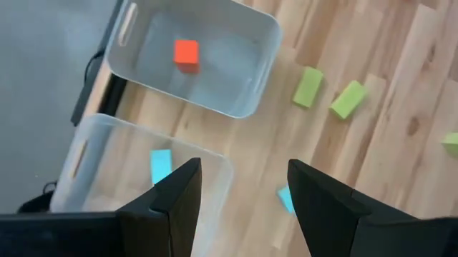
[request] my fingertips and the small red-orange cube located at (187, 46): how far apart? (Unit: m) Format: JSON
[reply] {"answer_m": 0.237}
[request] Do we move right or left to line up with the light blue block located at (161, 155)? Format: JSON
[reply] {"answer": "left"}
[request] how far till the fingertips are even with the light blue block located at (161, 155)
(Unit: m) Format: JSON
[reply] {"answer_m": 0.208}
